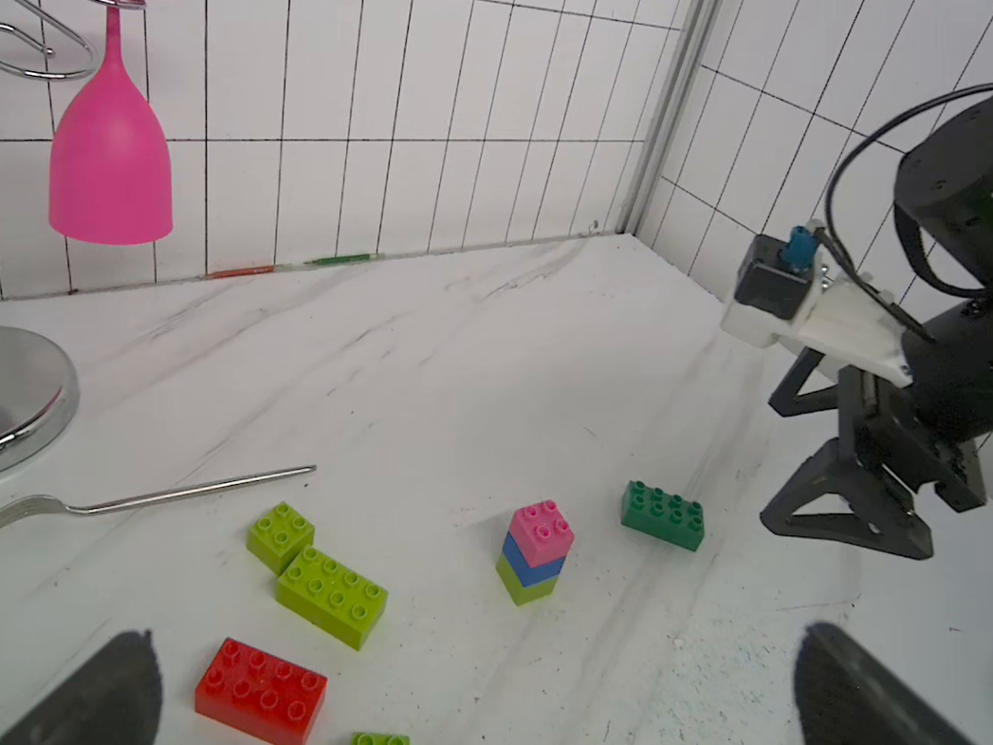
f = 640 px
Input: If this image were projected onto a see-through screen, is the lime brick at x=325, y=589 on the left or right for viewers behind the screen?
Output: right
Input: Which way should the gripper drift, left or right, to bump into the lime brick at x=325, y=589?
Output: left
